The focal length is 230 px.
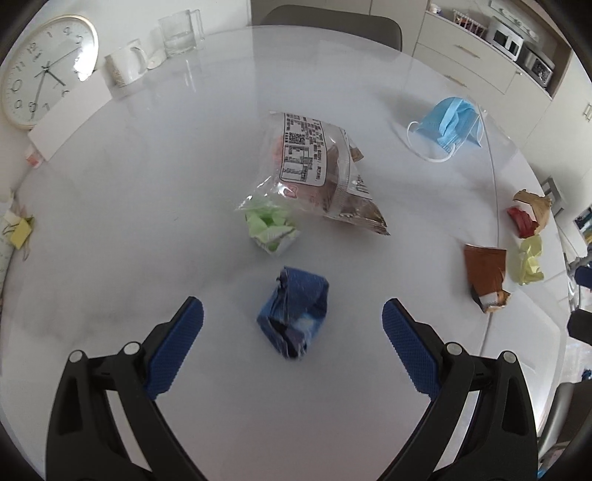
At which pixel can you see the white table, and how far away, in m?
[147,184], 0.183 m

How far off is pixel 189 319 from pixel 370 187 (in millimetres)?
168

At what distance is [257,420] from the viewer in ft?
0.353

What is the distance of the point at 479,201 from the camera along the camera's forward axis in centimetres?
18.7

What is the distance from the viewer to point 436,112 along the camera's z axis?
0.205 meters

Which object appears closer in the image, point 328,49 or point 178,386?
point 178,386

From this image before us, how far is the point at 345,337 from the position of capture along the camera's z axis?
0.435 feet

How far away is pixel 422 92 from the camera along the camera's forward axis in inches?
11.46

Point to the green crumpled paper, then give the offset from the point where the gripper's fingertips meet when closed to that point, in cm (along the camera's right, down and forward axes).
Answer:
(272,229), offset (-1.1, -4.1, 0.6)

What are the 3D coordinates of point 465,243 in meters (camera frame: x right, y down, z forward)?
(0.159, 0.003, 0.164)

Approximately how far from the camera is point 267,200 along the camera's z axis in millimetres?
134

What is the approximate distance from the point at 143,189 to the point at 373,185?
21.2cm

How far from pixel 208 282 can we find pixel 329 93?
0.271m

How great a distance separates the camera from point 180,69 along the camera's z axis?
0.317 m

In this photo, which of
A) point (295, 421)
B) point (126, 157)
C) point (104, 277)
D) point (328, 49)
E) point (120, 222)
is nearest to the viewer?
point (295, 421)

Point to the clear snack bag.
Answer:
(318, 167)

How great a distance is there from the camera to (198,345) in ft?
0.418

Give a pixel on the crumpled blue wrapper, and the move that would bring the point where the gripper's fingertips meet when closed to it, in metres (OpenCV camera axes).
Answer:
(293, 312), offset (0.001, 0.002, -0.017)

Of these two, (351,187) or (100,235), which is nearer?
(351,187)

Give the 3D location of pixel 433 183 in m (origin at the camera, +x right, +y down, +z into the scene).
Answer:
(0.142, -0.057, 0.192)

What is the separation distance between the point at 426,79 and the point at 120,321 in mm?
614
